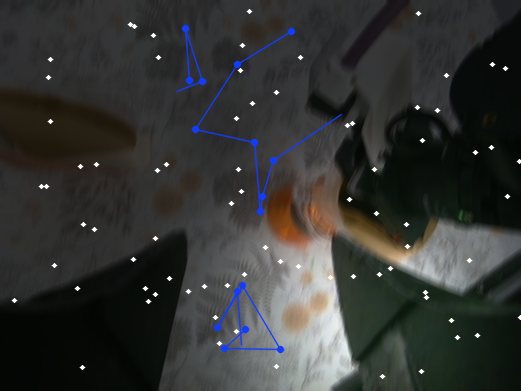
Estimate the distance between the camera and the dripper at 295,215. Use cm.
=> about 37.5 cm
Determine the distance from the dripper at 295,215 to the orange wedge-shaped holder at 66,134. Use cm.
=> about 26.9 cm
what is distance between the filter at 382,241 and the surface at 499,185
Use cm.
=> about 10.5 cm
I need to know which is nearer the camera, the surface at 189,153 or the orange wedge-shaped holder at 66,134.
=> the orange wedge-shaped holder at 66,134
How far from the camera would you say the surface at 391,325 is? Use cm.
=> about 8.1 cm
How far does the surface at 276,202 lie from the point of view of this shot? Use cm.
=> about 44.9 cm
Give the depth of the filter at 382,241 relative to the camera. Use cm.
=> about 25.6 cm
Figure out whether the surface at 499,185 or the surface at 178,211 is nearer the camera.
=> the surface at 499,185
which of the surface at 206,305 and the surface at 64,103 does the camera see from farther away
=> the surface at 206,305
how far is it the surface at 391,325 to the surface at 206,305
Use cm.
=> about 36.9 cm
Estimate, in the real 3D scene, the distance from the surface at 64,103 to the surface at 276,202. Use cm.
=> about 27.6 cm
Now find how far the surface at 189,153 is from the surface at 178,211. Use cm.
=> about 8.1 cm
